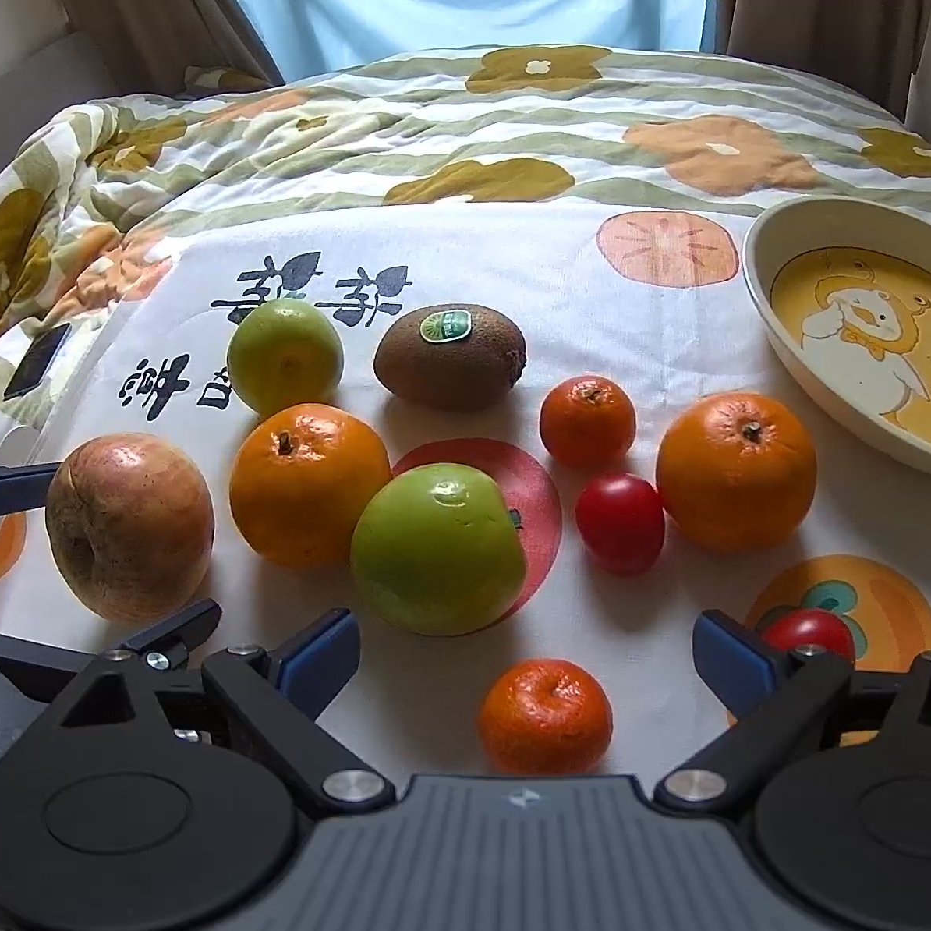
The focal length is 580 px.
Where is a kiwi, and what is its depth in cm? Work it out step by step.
Location: (450, 357)
Opposite edges: (375, 352), (526, 361)
Span in pixels = sqrt((526 - 375)**2 + (361 - 352)**2) = 151 px
Actual span ~ 6.3 cm
Depth = focal length * actual span / span in pixels = 580 * 6.3 / 151 = 24.2 cm
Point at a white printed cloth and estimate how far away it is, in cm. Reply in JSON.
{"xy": [592, 297], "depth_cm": 28.3}
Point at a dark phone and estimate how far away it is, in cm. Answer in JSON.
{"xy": [39, 361], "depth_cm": 60.2}
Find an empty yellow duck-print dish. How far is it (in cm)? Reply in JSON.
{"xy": [912, 437], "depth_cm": 18.1}
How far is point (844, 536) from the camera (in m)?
0.20
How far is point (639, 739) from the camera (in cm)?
17.0
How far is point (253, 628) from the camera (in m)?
0.20
